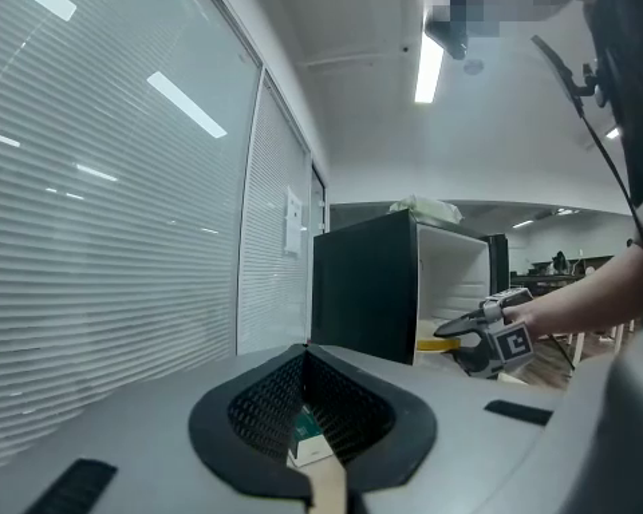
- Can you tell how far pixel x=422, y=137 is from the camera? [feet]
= 8.9
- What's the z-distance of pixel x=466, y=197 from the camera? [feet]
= 8.6
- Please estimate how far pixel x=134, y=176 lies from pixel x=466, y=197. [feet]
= 11.6
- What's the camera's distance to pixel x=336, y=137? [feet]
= 9.8
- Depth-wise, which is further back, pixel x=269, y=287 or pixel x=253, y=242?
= pixel x=269, y=287
